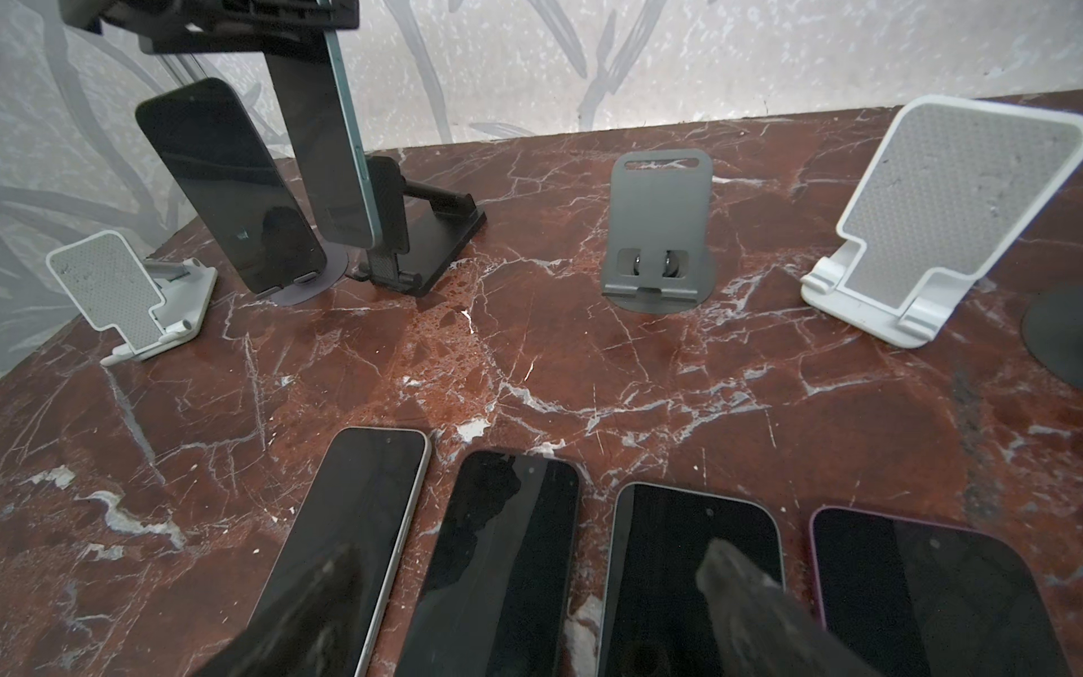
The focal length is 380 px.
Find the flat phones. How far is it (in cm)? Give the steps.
Pixel: (503, 556)
Edge pixels: (431, 561), (568, 582)
Apparent size = √((568 − 431)² + (582 − 561)²) = 139 px
True size ≈ 7.1 cm
Depth = focal length × true size ÷ apparent size = 380 × 7.1 ÷ 139 = 19.4 cm
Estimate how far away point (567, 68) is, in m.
0.448
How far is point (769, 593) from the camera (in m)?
0.073
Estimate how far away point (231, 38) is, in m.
0.221
